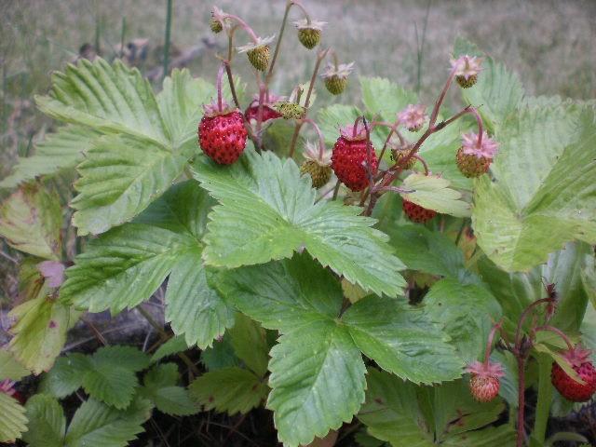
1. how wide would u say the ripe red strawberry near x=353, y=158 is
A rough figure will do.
1 centimeter.
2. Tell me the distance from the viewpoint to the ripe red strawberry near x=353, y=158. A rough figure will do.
23 centimeters.
